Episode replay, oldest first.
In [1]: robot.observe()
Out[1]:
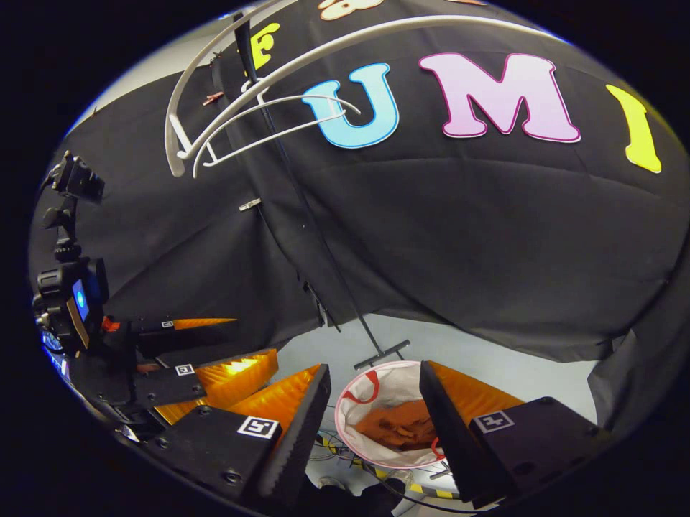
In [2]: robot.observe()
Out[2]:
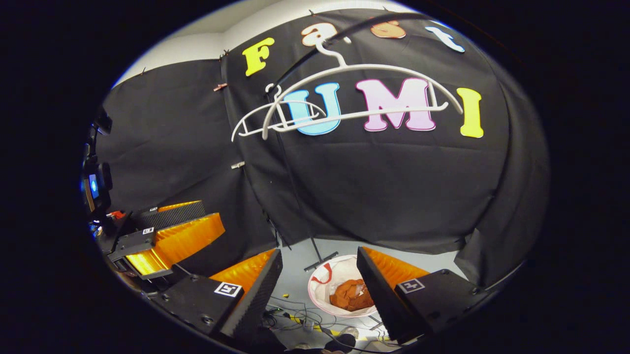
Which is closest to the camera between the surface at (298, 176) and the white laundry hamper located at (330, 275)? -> the white laundry hamper located at (330, 275)
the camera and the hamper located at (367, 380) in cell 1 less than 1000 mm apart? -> yes
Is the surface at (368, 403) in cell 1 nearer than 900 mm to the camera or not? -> yes
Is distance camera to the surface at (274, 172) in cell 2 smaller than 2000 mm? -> yes
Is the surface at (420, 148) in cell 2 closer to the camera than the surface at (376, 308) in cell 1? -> yes
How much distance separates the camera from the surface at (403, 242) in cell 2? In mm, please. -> roughly 941 mm
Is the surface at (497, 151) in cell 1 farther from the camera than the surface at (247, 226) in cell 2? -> no
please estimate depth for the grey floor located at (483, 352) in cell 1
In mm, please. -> roughly 836 mm
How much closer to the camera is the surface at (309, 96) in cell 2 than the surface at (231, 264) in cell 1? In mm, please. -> 307 mm
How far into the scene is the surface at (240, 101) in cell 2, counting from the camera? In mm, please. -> roughly 861 mm
